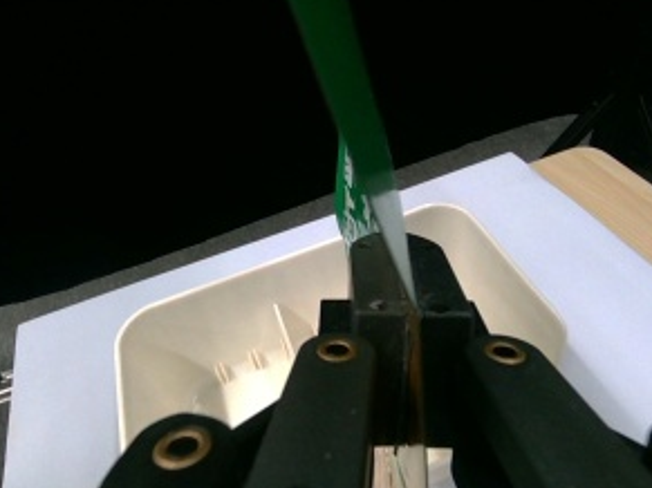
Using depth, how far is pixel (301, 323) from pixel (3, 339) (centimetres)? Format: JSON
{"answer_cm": 134.3}
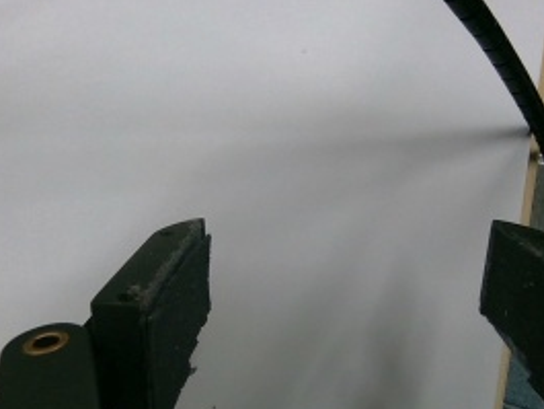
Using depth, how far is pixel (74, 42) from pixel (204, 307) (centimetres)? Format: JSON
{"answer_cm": 28.7}
